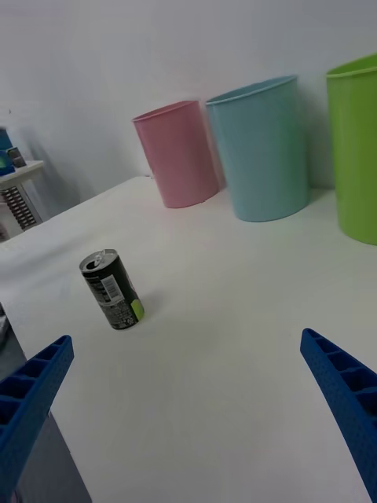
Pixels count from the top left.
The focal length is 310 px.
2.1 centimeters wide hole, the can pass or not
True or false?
False
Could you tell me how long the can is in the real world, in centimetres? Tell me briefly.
Estimated 11.2 centimeters.
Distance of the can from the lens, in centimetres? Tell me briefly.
I'd estimate 39.2 centimeters.
